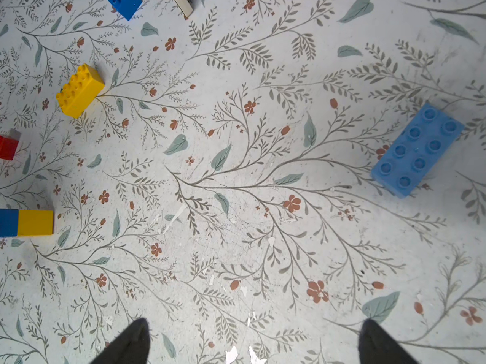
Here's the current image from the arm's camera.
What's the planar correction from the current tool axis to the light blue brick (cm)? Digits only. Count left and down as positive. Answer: [-12.3, -2.4]
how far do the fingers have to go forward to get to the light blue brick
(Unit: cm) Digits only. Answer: 12.6
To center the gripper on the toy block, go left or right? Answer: left
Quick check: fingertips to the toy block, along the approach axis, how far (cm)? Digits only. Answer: 19.2
